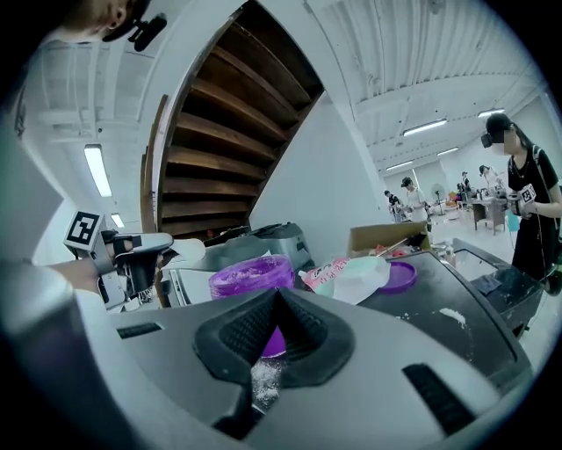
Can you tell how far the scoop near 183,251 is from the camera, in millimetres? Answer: It's 220 mm away.
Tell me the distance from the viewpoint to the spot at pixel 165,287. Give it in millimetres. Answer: I'd estimate 600 mm.
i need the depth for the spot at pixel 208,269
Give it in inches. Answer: About 19.0 in from the camera.
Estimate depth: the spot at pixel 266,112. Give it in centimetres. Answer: Somewhere near 114.0 cm.
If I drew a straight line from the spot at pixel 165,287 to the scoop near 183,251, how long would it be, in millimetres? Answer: Roughly 722 mm.
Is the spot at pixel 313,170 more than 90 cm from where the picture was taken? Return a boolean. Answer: true
